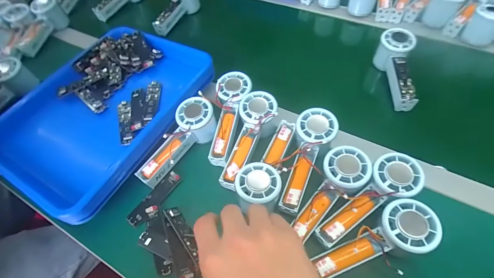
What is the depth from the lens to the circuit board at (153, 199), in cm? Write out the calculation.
Edges: (178, 174), (130, 224)
Real span across the line of sight ≈ 10.1 cm
Apparent span = √((178 − 130)² + (224 − 174)²) = 69 px
Focal length ≈ 260 px
Distance from the camera = focal length × real span ÷ apparent span = 260 × 10.1 ÷ 69 = 38.1 cm
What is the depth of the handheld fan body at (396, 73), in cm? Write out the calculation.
Edges: (394, 27), (397, 111)
Real span across the line of sight ≈ 15.1 cm
Apparent span = √((397 − 394)² + (111 − 27)²) = 84 px
Distance from the camera = focal length × real span ÷ apparent span = 260 × 15.1 ÷ 84 = 46.7 cm
